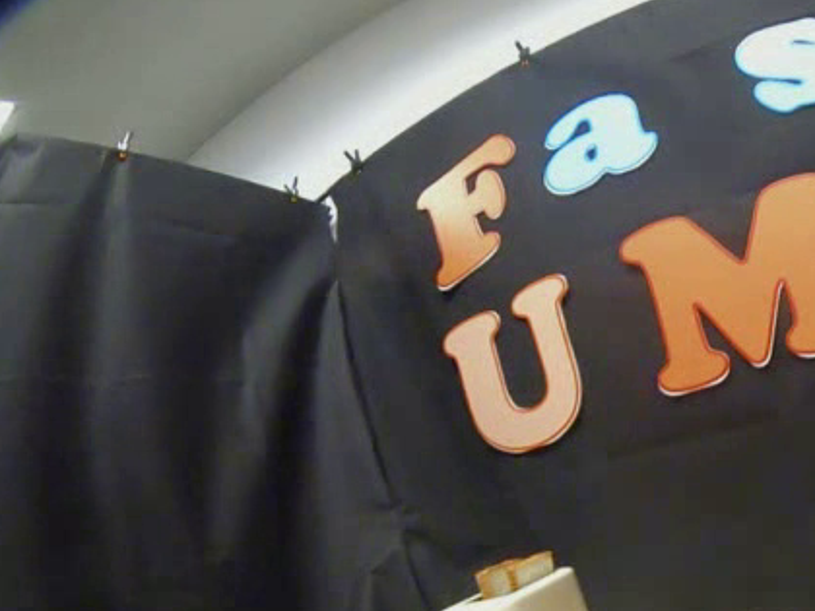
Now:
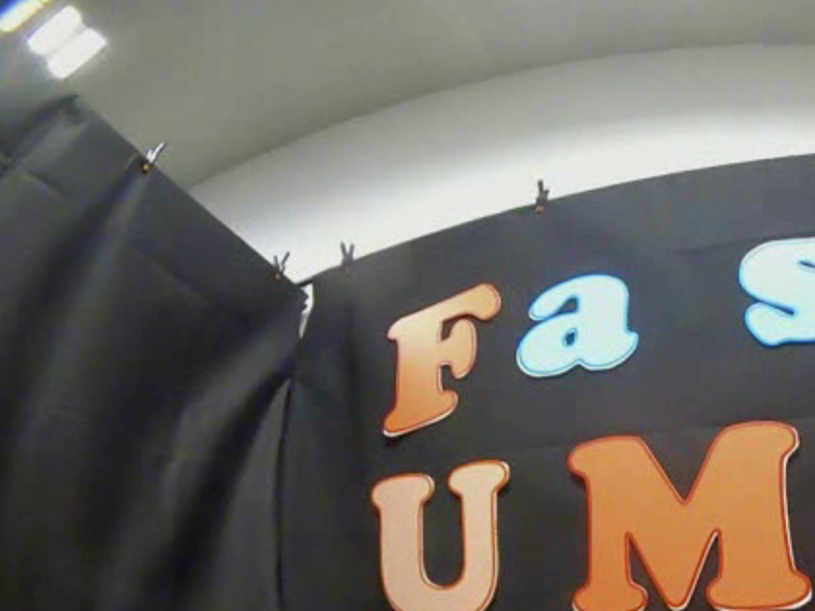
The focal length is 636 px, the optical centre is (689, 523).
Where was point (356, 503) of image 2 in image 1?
[430, 360]
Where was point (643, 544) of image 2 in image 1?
[712, 310]
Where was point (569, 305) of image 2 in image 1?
[582, 128]
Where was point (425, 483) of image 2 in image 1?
[491, 318]
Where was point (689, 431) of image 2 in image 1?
[730, 200]
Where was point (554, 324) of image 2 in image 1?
[572, 148]
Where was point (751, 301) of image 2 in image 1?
[756, 80]
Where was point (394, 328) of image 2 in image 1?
[421, 200]
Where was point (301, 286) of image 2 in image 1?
[320, 201]
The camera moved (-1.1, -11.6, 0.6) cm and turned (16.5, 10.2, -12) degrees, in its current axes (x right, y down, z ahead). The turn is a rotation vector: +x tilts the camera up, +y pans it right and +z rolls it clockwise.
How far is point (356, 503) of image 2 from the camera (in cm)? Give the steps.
In image 1: (430, 360)
Lens distortion: too large to triangulate
Depth by eye ≈ 106.7 cm
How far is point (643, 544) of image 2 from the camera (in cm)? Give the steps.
In image 1: (712, 310)
Lens distortion: too large to triangulate
Depth by eye ≈ 91.2 cm
